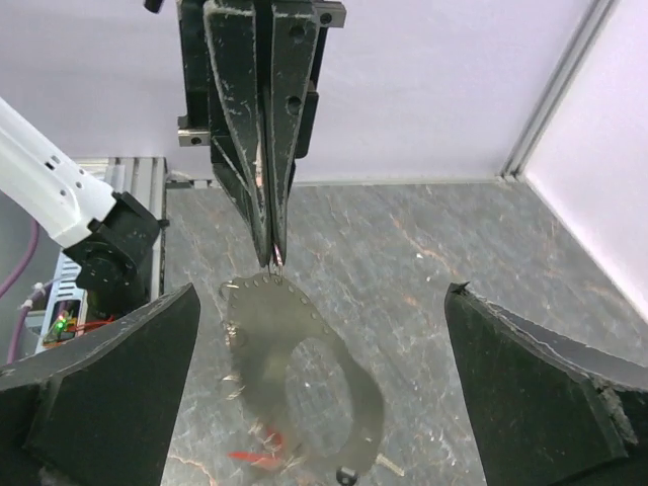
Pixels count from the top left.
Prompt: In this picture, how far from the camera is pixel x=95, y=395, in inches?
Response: 3.3 in from the camera.

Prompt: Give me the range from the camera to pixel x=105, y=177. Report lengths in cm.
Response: The camera is 70.4 cm from pixel x=105, y=177.

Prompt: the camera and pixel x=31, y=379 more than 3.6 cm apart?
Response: Yes

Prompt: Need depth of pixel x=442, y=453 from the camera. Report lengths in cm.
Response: It's about 47.3 cm away.

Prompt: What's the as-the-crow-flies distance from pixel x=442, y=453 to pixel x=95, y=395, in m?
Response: It's about 0.471 m.

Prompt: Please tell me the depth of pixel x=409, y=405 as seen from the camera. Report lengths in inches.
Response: Roughly 19.9 in.

